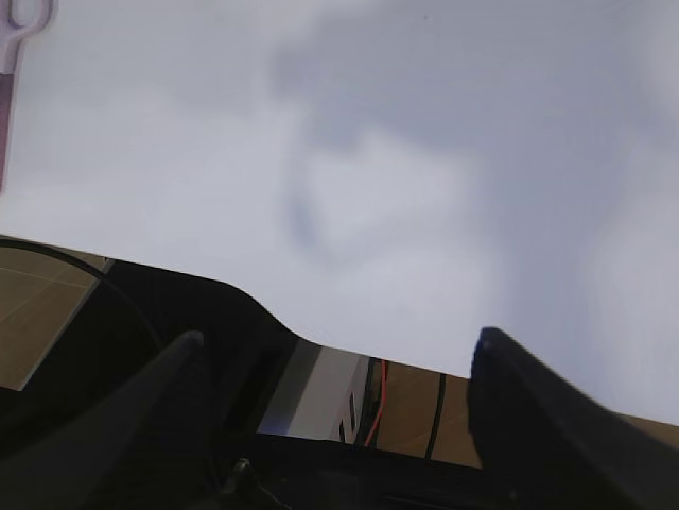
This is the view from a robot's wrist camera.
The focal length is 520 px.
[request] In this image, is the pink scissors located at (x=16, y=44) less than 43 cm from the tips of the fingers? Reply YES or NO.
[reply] YES
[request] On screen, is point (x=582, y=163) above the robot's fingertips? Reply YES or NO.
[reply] YES
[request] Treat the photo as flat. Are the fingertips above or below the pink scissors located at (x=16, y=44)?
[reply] below
